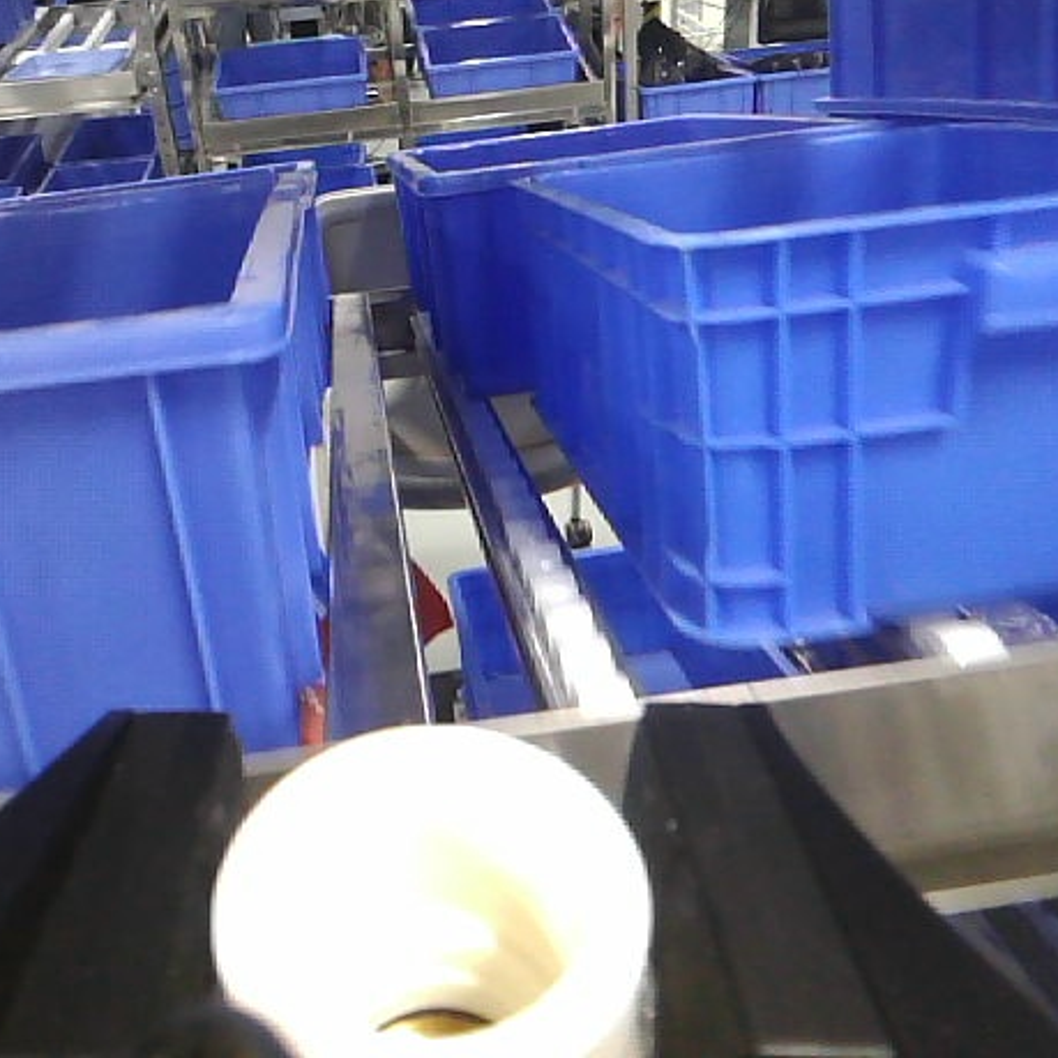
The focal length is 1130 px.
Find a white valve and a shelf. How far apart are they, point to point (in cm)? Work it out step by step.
White valve: pixel (432, 907), depth ≈ 11.0 cm
Shelf: pixel (996, 747), depth ≈ 39.4 cm
Difference in the image plane ≈ 20.7 cm
Depth difference = 39.4 - 11.0 = 28.4 cm
Distance = sqrt(difference in the image plane^2 + depth difference^2) = sqrt(20.7^2 + 28.4^2) = 35.1 cm
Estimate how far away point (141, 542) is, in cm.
37.3
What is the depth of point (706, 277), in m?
0.405
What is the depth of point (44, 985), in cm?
7.9
